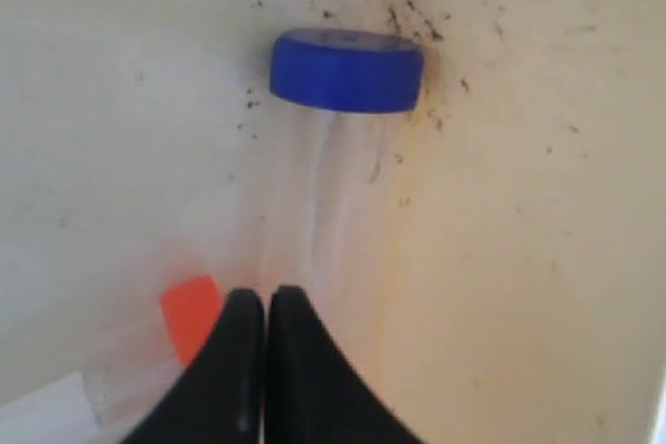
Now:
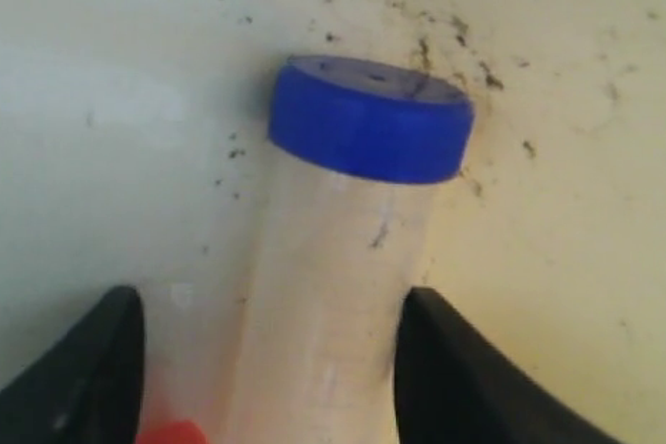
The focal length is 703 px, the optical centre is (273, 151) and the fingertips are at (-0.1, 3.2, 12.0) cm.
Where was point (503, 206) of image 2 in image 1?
[455, 134]
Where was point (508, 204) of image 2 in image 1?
[457, 132]
